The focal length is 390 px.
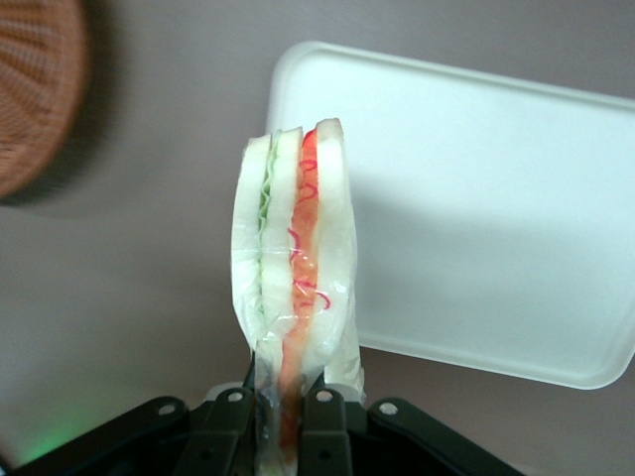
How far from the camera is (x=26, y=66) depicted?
32.5 cm

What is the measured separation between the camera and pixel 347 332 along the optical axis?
0.465 feet

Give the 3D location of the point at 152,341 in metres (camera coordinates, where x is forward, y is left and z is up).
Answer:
(0.422, 0.185, -0.108)

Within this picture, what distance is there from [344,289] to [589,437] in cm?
43.5

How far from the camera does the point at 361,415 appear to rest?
0.11 meters

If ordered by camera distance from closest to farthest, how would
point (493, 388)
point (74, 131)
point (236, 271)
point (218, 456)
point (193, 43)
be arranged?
point (218, 456)
point (236, 271)
point (193, 43)
point (74, 131)
point (493, 388)

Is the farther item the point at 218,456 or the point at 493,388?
the point at 493,388

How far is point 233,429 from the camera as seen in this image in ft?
0.32

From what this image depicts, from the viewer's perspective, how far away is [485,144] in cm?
32.7

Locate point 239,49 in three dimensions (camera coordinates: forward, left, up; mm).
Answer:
(320, 67, 162)

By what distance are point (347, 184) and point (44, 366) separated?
0.47m

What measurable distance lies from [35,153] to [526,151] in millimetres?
404

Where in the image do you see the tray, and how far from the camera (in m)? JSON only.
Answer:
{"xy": [476, 208], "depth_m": 0.344}

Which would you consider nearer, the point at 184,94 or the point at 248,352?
the point at 184,94

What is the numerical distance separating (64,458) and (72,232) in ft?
1.17

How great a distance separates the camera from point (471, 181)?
1.106 feet

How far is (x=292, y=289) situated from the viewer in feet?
0.46

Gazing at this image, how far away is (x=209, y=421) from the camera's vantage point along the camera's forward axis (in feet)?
0.34

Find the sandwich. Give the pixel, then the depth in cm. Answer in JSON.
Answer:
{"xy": [296, 269], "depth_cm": 14.1}
